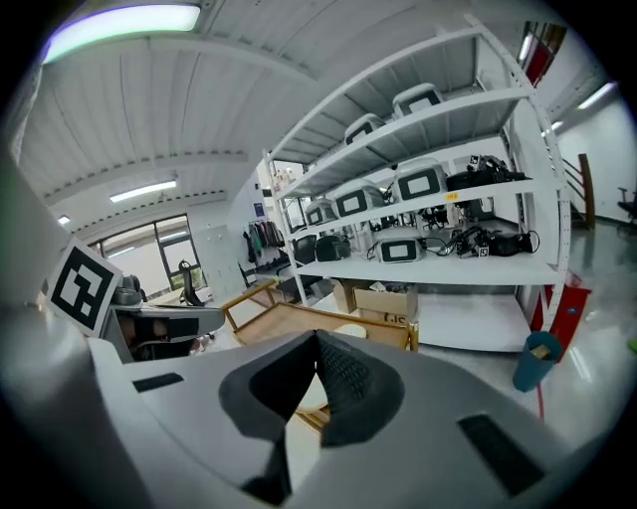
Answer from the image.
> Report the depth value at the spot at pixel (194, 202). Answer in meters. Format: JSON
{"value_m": 3.145}
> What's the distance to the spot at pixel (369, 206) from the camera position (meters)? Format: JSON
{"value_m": 0.913}
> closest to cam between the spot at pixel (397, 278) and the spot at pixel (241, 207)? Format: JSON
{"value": "spot at pixel (397, 278)"}
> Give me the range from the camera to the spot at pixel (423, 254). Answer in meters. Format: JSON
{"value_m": 0.987}
